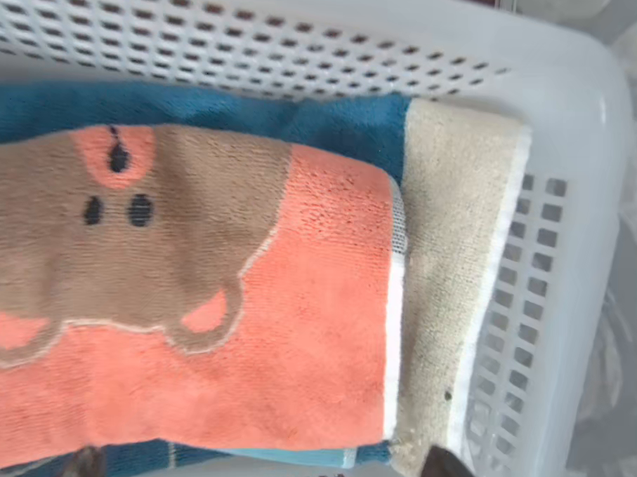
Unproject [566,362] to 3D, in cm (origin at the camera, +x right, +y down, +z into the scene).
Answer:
(10.4, 4.8, 22.3)

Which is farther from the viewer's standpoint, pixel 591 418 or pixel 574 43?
pixel 591 418

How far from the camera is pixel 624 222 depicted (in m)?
0.298

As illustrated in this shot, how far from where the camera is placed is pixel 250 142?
19.3cm

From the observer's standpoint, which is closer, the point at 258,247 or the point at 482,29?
the point at 482,29

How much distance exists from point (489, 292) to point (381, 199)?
5.6 cm

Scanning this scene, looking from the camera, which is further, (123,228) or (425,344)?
(425,344)

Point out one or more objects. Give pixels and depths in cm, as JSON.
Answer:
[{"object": "salmon bear towel", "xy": [38, 320], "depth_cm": 17.4}, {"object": "blue-and-cream towel", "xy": [112, 106], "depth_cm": 19.0}]

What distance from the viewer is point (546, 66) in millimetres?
186

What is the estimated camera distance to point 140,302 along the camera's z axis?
0.191 metres

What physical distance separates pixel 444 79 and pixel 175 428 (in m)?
0.184

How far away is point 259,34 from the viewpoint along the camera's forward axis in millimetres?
165

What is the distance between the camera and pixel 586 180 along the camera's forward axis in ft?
0.683

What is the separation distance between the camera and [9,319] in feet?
0.545

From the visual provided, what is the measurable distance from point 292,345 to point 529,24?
0.149 metres

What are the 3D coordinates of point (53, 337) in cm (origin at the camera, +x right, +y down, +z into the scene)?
(-10.5, 3.7, 18.0)

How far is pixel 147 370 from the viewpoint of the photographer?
20.1cm

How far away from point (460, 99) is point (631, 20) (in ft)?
0.469
